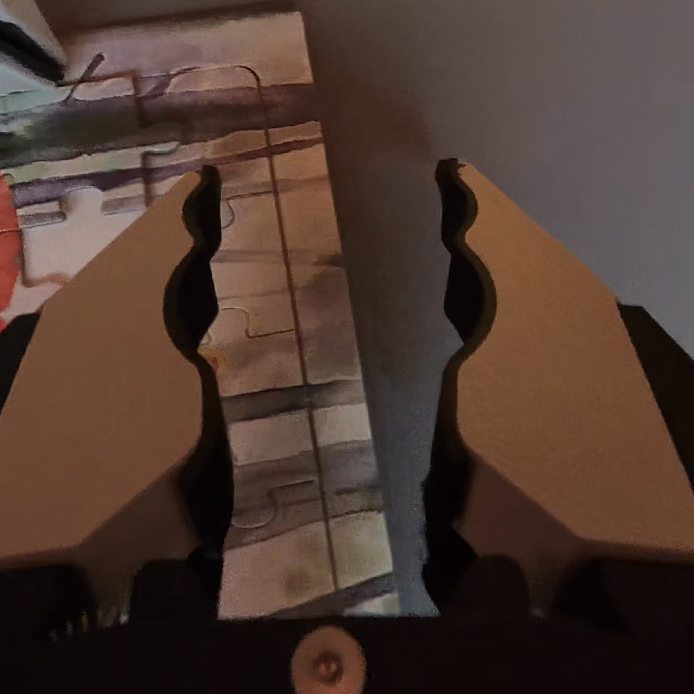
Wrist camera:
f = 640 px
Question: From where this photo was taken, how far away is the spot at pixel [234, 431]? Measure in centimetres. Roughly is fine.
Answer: The camera is 15 centimetres from the spot at pixel [234, 431].

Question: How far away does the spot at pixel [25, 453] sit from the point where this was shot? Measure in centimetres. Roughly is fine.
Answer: I'd say 7 centimetres.

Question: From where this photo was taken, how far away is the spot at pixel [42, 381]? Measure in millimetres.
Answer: It's roughly 83 millimetres from the lens.

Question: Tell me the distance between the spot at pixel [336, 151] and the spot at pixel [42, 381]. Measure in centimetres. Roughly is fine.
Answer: About 10 centimetres.

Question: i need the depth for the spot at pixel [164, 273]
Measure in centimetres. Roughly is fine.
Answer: Looks like 10 centimetres.

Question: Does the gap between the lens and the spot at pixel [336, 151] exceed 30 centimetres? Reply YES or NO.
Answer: NO

